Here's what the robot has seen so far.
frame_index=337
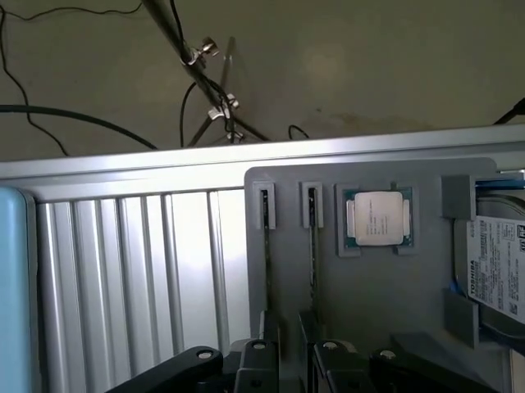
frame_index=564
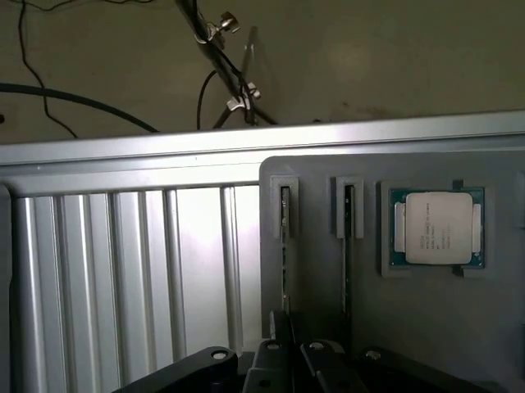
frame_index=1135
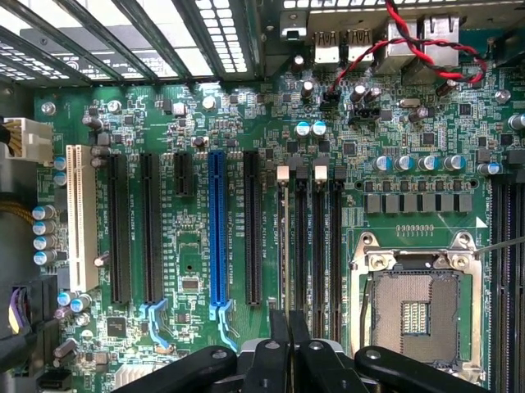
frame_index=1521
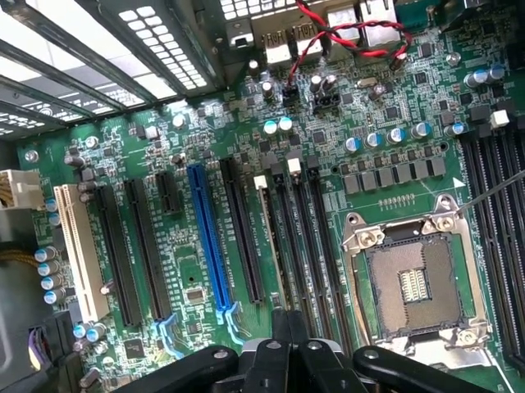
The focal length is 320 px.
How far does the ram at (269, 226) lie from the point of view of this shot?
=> Depth: 0.176 m.
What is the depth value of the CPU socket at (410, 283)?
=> 0.195 m from the camera.
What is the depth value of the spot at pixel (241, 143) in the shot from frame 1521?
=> The depth is 0.199 m.
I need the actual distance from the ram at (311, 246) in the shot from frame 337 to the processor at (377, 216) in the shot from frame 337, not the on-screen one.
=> I get 0.056 m.
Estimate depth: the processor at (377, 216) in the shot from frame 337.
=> Around 0.251 m.
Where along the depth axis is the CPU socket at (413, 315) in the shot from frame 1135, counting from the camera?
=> 0.188 m.
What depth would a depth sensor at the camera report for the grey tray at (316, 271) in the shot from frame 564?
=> Somewhere near 0.207 m.
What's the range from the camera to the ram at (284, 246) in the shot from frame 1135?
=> It's 0.186 m away.
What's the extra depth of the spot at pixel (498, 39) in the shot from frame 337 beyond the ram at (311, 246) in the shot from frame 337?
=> Something like 0.857 m.
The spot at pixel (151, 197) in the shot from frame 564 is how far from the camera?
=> The spot at pixel (151, 197) in the shot from frame 564 sits about 0.222 m away.
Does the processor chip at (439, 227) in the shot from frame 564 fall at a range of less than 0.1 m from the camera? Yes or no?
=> No.
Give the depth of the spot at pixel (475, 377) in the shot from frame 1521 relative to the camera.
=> I'd estimate 0.195 m.
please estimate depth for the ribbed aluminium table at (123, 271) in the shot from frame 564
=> Close to 0.224 m.
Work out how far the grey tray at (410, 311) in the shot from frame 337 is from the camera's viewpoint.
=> It's roughly 0.267 m from the lens.
